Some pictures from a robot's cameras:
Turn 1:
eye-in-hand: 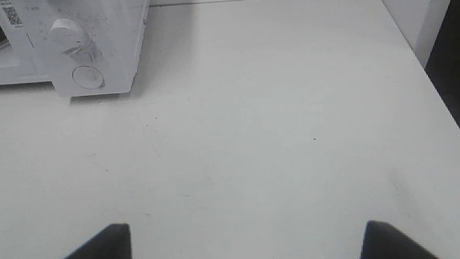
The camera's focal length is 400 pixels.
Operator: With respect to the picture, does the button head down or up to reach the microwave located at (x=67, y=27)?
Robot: up
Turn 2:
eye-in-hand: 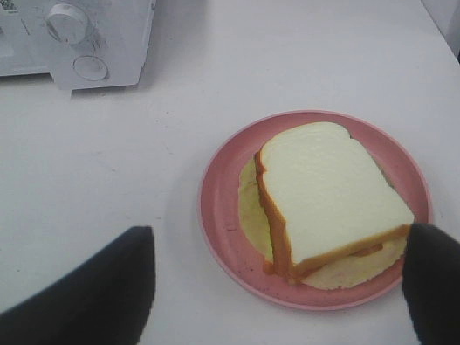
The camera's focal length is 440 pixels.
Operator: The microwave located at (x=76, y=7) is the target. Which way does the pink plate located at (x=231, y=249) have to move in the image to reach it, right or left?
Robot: left
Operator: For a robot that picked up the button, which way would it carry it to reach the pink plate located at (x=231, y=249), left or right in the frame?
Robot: right
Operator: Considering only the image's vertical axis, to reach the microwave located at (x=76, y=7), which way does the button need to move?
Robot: up
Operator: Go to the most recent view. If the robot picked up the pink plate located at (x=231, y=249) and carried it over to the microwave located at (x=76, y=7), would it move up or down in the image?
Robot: up
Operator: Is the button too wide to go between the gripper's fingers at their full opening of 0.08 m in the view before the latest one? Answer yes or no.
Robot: no
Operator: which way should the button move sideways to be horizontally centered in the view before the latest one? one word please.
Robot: right
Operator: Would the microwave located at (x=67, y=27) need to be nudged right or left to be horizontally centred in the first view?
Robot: right
